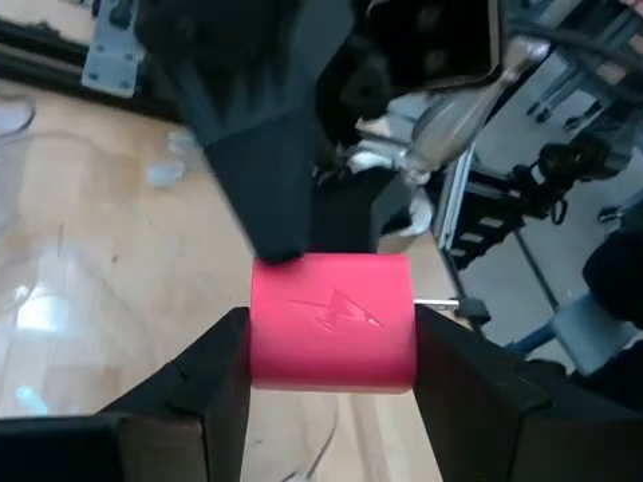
Input: What distance is the spot at <130, 145> from the camera at (cm)? Reply in plain English.
Output: Roughly 42.3 cm.
Input: what is distance of the spot at <351, 438> to the camera
I need it in cm. Reply in plain English.
Output: 35.3 cm, roughly.
Input: What's the camera depth reading for the spot at <414, 145> (cm)? Reply in plain English.
Output: 46.8 cm.
Input: I'm trying to tell which is farther from the camera, the spot at <32, 62> or the spot at <115, 275>. Reply in plain English.
Output: The more distant is the spot at <32, 62>.
Input: Which sits closer to the camera, the spot at <307, 159> or the spot at <256, 445>, in this frame? Reply in plain English.
Output: The spot at <307, 159> sits closer.
Input: Not the pixel distance, the real one: how far is the spot at <256, 445> from the spot at <414, 145> (cm)? Reply in plain English.
Output: I get 32.8 cm.
